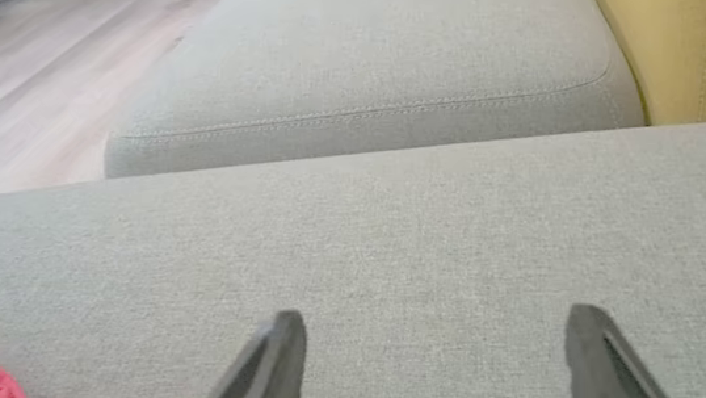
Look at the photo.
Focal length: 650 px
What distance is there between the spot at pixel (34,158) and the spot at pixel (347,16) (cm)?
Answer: 111.4 centimeters.
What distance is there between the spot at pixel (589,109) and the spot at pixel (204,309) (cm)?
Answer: 43.0 centimeters.
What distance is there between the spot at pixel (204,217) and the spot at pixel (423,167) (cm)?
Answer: 14.5 centimeters.
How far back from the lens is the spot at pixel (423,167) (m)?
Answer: 0.432 meters.
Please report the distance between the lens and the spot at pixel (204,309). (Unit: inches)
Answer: 13.1 inches.
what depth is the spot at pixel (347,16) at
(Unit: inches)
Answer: 30.6 inches.
